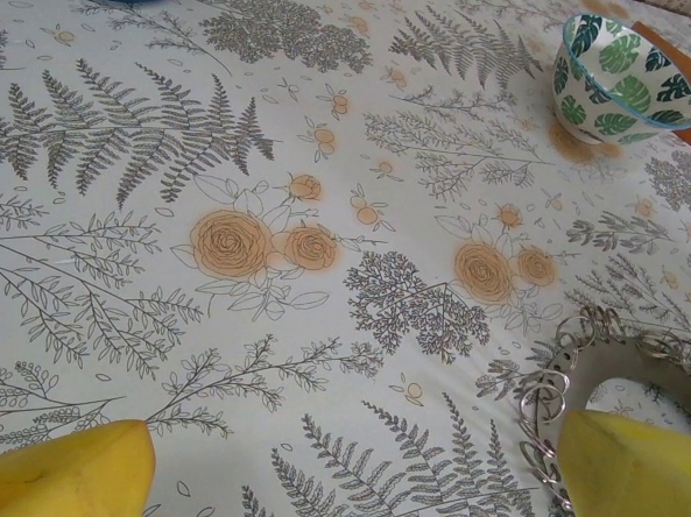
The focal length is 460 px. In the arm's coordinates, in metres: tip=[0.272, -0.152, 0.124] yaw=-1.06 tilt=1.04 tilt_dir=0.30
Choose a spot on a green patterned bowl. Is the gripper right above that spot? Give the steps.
Green patterned bowl: at (649, 96)
Where the gripper would land: (265, 491)
Gap right in the image: about 0.288 m
Gap up in the image: about 0.303 m
Image right, in the arm's axes = (cos(yaw), sin(yaw)) = (cos(-1.06), sin(-1.06)) = (0.489, -0.872)
Image up, in the arm's axes = (-sin(yaw), cos(yaw)) = (0.872, 0.489)
Move = gap right * image right + gap up * image up = 0.288 * (0.489, -0.872) + 0.303 * (0.872, 0.489) = (0.405, -0.103) m
Goal = tip + move = (0.272, -0.152) + (0.405, -0.103) = (0.677, -0.255) m
Length of the move = sqrt(0.405^2 + (-0.103)^2) = 0.418 m
Lined up (within 0.02 m)? 0.418 >= 0.02, so no
